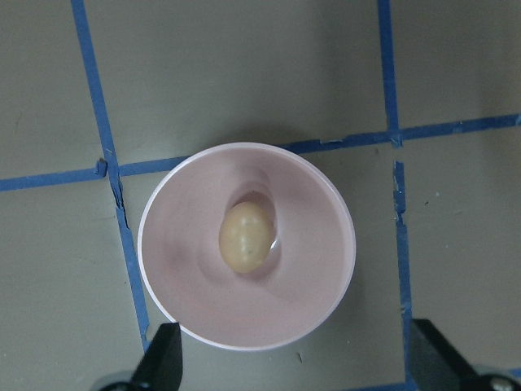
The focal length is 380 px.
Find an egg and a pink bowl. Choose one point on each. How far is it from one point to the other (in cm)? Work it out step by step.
Egg: at (247, 234), depth ≈ 29.1 cm
Pink bowl: at (263, 309), depth ≈ 30.3 cm
Difference in the image plane ≈ 6.3 cm
Depth difference = 30.3 - 29.1 = 1.2 cm
Distance = √(difference in the image plane² + depth difference²) = √(6.3² + 1.2²) = 6.4 cm
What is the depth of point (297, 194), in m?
0.301
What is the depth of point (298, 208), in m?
0.309
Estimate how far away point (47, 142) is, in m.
0.311
